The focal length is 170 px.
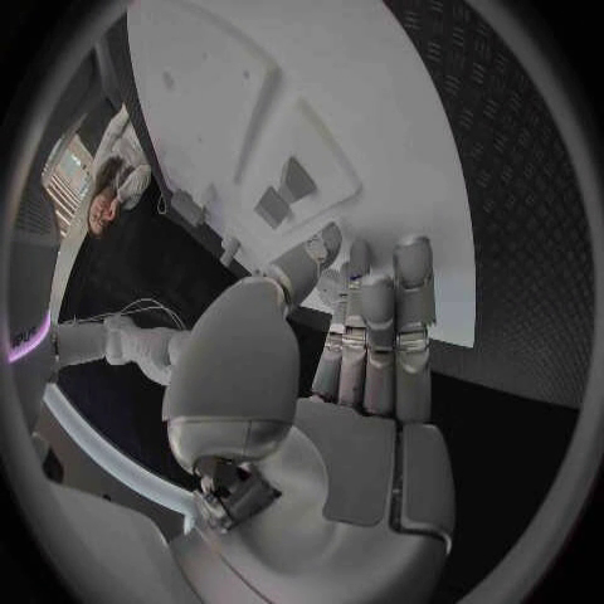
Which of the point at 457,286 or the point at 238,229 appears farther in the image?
the point at 238,229

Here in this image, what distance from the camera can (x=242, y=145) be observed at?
92mm

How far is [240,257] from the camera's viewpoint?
0.292 meters

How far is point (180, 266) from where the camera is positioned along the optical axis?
3.698 ft

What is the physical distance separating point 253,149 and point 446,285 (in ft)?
0.512

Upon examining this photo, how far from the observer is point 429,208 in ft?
0.222

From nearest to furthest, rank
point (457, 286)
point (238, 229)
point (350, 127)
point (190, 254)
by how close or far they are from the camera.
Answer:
point (350, 127), point (457, 286), point (238, 229), point (190, 254)

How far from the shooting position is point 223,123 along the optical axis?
82 millimetres

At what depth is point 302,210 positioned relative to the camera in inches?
4.53

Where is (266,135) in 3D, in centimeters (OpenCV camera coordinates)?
(-2.4, -8.4, 8.6)

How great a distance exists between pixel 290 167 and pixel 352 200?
0.132ft

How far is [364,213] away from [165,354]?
0.443m

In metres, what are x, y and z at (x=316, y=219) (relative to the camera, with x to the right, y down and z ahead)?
(0.009, -0.051, 0.125)

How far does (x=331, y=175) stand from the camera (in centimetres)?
8.0

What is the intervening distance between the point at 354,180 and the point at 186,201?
10.21 inches

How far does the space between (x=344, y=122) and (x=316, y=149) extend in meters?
0.017

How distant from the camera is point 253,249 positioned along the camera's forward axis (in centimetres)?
23.1

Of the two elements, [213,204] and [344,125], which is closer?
[344,125]

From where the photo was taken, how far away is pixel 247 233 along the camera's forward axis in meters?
0.207

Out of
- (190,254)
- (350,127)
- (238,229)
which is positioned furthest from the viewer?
(190,254)

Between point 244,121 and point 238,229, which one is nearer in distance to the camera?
point 244,121

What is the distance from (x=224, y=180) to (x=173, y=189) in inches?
8.88

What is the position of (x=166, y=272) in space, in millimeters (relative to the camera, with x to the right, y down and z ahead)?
(-1100, -198, 1103)
